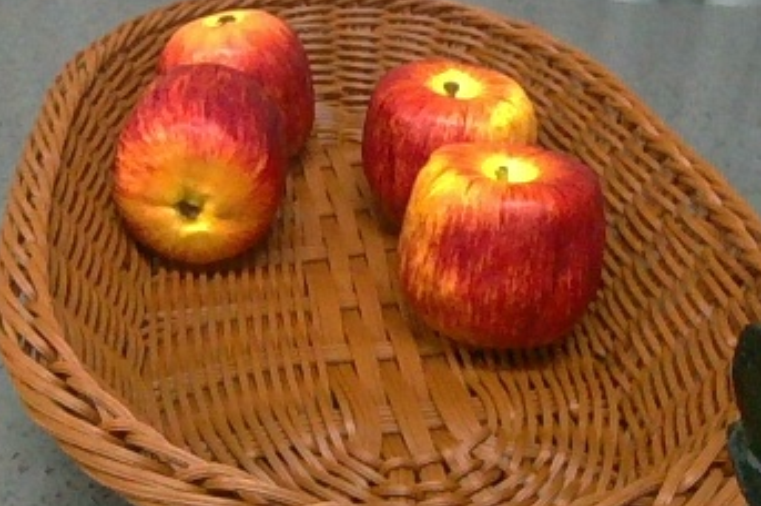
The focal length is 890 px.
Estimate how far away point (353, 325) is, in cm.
31.7
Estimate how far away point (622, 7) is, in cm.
65.1
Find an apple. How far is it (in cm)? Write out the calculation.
Location: (502, 229)
Edges: (400, 245), (604, 245)
Span in pixels = 604 - 400 = 204 px
Actual span ≈ 6.5 cm
Distance from the camera = focal length · actual span / span in pixels = 890 · 6.5 / 204 = 28.4 cm
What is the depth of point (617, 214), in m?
0.334
